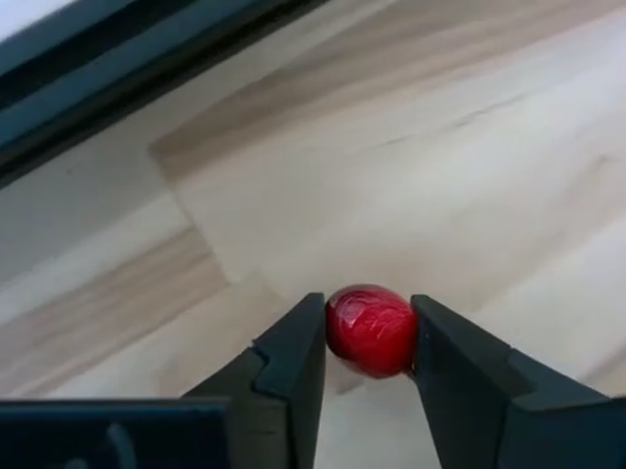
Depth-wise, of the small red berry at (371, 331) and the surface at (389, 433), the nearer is the small red berry at (371, 331).
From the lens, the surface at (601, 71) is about 121 millimeters away.
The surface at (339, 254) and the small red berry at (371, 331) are 31 millimeters apart.
